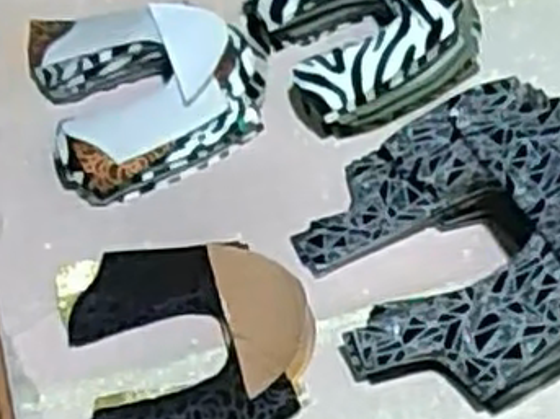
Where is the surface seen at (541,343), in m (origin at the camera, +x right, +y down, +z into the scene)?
(0.151, 0.078, 0.622)

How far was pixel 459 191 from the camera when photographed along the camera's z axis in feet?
2.30

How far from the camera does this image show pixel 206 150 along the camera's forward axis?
0.75m

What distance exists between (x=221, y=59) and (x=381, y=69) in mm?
115

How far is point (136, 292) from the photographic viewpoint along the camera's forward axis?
67.6 centimetres

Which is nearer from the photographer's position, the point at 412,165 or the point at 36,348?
the point at 36,348

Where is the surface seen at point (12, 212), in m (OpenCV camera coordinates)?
(-0.180, 0.002, 0.712)

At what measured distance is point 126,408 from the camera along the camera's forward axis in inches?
24.27

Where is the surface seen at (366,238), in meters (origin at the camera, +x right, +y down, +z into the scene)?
(0.057, 0.019, 0.705)

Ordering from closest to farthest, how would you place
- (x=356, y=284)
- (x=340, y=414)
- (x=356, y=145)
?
(x=340, y=414) < (x=356, y=284) < (x=356, y=145)

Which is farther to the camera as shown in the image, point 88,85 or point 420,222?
point 88,85

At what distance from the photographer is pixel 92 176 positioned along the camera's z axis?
72.2 centimetres

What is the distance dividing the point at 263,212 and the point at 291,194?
0.03 m

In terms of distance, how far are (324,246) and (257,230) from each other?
47mm

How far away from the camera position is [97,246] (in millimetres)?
697

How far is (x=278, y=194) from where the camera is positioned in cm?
74.0

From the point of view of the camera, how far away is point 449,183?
70.1 cm

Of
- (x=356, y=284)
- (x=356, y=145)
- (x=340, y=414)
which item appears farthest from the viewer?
(x=356, y=145)

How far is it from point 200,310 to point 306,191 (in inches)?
4.82

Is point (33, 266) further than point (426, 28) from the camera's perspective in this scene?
No

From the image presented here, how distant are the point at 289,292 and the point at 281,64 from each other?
227 mm

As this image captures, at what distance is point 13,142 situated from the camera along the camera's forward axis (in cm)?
75.7

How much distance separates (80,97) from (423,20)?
25.7cm
